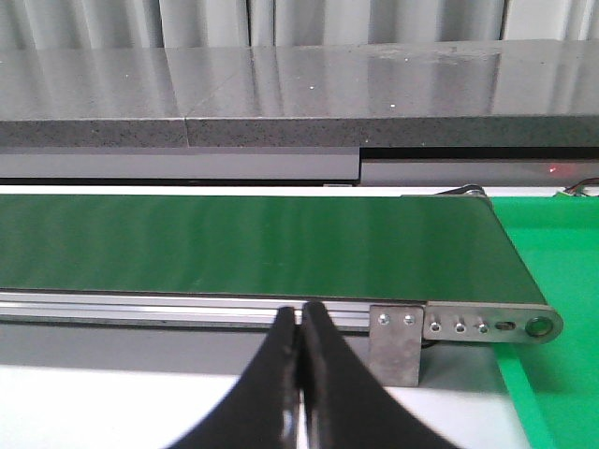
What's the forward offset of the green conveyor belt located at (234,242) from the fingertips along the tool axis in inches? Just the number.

9.1

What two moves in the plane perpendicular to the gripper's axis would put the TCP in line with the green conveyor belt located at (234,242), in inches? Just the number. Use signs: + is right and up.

[-2.1, -3.0]

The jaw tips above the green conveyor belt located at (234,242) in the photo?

no

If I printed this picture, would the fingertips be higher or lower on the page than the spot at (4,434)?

higher

